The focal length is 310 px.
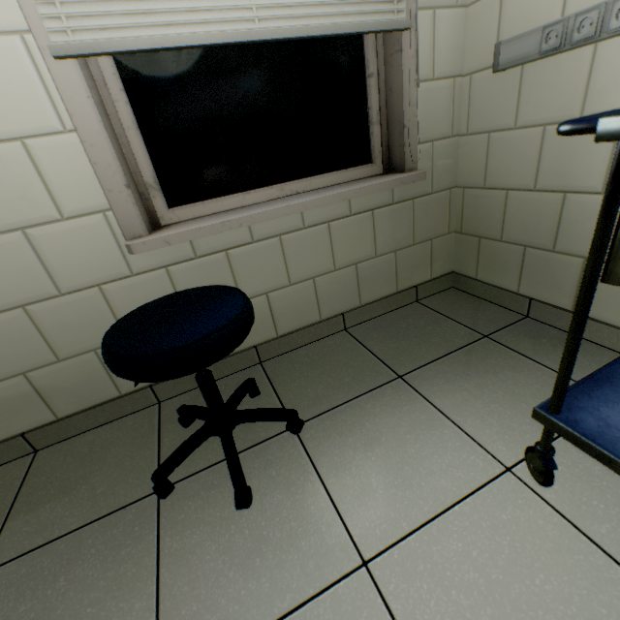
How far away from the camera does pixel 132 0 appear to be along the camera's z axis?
3.02ft

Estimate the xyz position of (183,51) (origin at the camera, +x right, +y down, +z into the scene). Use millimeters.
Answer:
(-464, -947, 1138)

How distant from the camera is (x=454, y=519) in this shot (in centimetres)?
83

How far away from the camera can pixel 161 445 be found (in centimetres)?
123

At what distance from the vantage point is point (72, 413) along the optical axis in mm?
1333

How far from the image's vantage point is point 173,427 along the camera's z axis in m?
1.30

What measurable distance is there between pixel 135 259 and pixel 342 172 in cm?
102

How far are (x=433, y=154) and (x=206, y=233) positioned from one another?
120cm

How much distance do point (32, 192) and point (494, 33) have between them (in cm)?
187

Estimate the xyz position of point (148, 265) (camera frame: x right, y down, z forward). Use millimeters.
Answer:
(-645, -176, 1240)

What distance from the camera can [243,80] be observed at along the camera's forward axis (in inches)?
49.0

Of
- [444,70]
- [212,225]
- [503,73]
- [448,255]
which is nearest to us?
[212,225]

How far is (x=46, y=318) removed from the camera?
45.9 inches

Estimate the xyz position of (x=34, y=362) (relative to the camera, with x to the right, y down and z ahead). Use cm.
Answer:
(-107, 21, 121)

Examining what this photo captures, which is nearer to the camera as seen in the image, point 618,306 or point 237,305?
point 237,305

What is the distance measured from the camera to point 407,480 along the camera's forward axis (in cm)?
94

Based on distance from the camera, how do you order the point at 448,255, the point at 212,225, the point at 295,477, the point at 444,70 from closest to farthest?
the point at 295,477, the point at 212,225, the point at 444,70, the point at 448,255

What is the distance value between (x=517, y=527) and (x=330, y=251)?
1.21 metres

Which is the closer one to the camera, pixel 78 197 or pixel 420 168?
pixel 78 197

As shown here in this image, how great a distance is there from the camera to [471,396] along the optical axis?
3.88 ft

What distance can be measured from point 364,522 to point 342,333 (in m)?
0.97

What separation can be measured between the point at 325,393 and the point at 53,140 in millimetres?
1307

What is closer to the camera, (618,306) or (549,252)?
(618,306)
